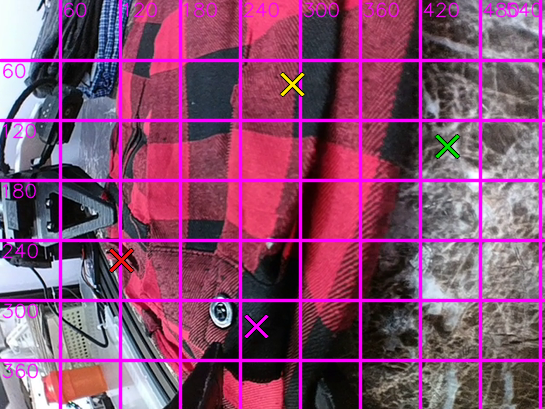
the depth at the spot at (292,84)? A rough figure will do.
0.08 m.
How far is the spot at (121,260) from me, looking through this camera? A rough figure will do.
0.23 m.
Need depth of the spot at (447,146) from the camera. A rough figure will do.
0.06 m.
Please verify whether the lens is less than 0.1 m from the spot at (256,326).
Yep.
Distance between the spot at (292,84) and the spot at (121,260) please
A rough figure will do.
0.22 m.
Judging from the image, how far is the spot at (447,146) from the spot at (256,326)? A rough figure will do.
0.07 m.
